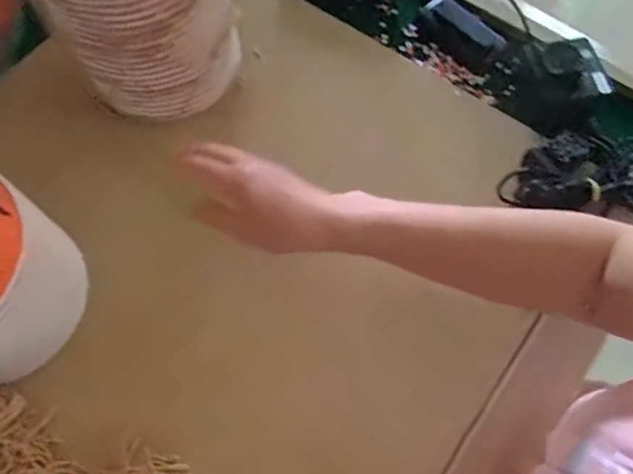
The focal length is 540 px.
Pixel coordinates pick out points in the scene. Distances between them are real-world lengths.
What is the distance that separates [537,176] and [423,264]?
0.182 m

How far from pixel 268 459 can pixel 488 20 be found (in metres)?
0.527

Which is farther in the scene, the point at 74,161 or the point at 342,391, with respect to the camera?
the point at 74,161

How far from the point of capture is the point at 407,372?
18.60 inches

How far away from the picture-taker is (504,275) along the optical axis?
38.9cm

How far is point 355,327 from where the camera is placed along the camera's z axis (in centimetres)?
48.0

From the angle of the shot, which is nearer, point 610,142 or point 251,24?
point 610,142

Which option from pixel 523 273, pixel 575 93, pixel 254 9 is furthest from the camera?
pixel 254 9

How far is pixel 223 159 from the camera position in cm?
41.0

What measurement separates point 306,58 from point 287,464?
44.3 centimetres

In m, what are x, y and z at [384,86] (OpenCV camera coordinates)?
(0.080, -0.178, 0.634)

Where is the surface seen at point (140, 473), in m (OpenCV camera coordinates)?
(-0.138, 0.187, 0.419)

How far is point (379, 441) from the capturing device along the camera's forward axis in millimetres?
472

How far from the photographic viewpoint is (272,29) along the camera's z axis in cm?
62.2

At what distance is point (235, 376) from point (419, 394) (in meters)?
0.168

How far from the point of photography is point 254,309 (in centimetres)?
49.4

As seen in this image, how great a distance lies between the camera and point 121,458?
1.410 feet

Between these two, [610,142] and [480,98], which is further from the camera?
[480,98]

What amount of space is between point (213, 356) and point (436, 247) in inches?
9.21

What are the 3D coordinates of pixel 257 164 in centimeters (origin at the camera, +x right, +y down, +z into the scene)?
(-4.5, -5.5, 41.0)

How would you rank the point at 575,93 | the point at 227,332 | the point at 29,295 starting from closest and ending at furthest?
the point at 29,295, the point at 227,332, the point at 575,93

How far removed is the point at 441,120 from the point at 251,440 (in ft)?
1.329

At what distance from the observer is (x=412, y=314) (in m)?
0.464
